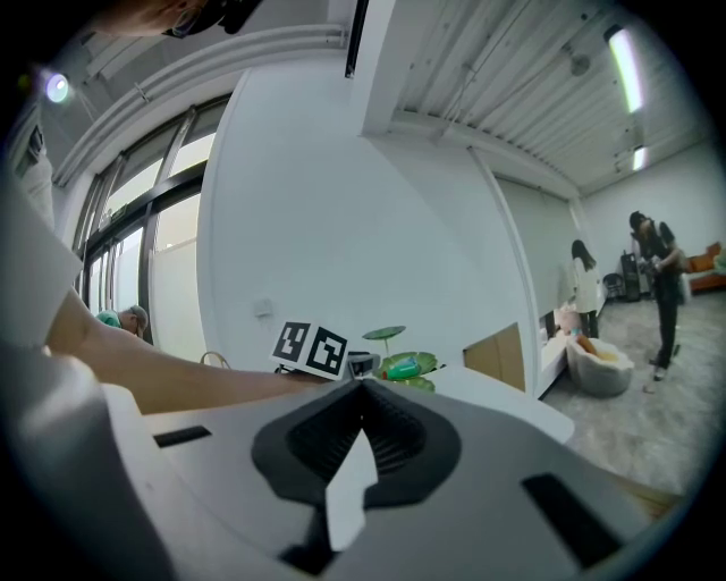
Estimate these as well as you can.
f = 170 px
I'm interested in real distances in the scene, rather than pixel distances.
(1) Give an estimate of the distance between the point at (251,243) and the point at (453,254). Tell me briefly.
Solution: About 123.3 cm.
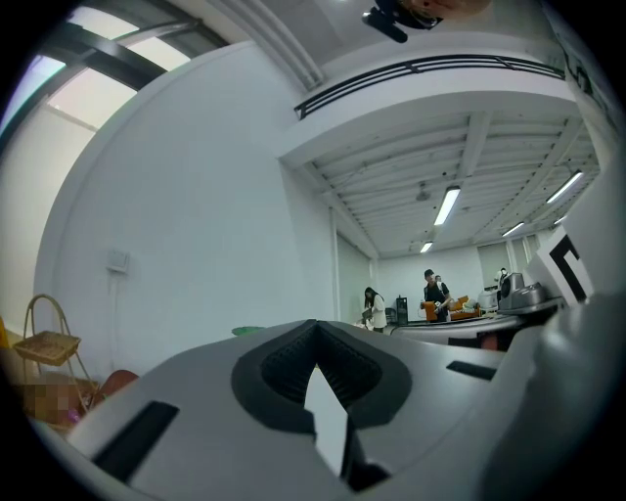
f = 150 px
(2) Give an estimate of the distance between the point at (354,272) and the point at (346,269). Tell me briefly.
Solution: About 54.9 cm.
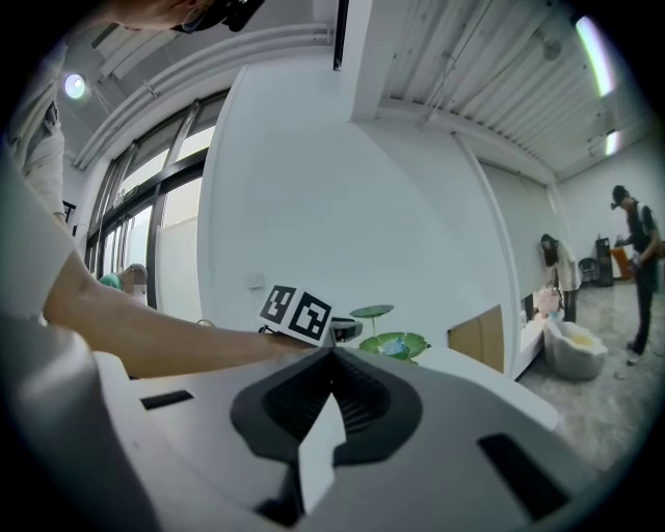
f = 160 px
(3) Give an estimate of the distance between the point at (338,130) and the point at (420,136). Tell me briefly.
Solution: About 75.1 cm.
